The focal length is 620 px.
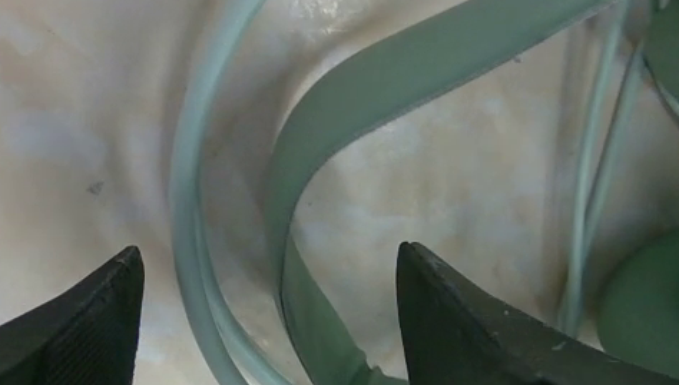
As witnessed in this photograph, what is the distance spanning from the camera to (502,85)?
195mm

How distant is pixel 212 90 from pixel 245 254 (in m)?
0.047

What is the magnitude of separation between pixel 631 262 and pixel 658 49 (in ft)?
0.236

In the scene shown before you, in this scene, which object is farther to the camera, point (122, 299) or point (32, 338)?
point (122, 299)

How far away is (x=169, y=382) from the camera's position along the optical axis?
174mm

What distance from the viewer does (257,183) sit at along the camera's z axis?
172 millimetres

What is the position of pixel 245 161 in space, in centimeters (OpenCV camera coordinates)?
(-2.6, -0.9, 16.9)

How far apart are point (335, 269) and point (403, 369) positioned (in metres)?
0.042

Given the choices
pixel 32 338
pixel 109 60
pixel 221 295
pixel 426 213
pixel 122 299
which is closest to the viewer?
pixel 32 338

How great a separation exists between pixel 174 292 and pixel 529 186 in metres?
0.117

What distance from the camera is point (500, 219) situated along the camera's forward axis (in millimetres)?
205

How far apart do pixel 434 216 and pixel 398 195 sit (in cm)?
1.5

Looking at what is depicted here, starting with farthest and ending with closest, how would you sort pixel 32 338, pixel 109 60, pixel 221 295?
1. pixel 221 295
2. pixel 109 60
3. pixel 32 338

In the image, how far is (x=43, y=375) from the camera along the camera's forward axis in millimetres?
76

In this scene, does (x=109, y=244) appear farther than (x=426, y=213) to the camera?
No

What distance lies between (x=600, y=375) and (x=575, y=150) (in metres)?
0.149

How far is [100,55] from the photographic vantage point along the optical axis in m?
0.150

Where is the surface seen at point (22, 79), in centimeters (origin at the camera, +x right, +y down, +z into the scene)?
(-7.8, -2.8, 14.4)

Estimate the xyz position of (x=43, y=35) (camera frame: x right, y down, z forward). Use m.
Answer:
(-0.073, -0.039, 0.144)

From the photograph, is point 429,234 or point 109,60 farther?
point 429,234

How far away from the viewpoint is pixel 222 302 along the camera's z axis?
0.573 feet

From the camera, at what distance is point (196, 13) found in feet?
0.514

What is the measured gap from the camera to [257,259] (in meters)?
0.176
